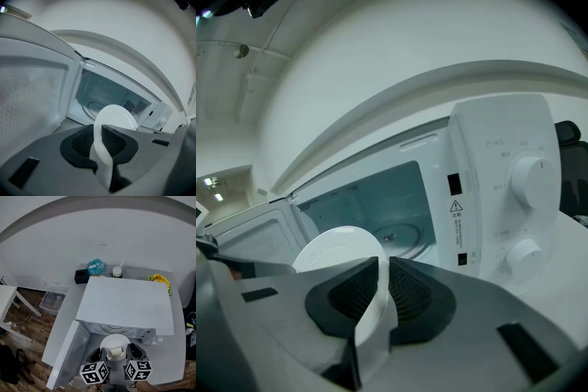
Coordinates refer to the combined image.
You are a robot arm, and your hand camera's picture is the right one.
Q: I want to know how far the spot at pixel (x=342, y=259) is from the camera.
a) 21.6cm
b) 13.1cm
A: b
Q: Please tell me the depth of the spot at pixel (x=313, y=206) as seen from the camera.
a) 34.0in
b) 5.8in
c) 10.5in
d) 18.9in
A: c
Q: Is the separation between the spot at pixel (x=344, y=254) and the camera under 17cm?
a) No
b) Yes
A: b
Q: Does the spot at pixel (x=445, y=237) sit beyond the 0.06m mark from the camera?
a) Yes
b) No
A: a
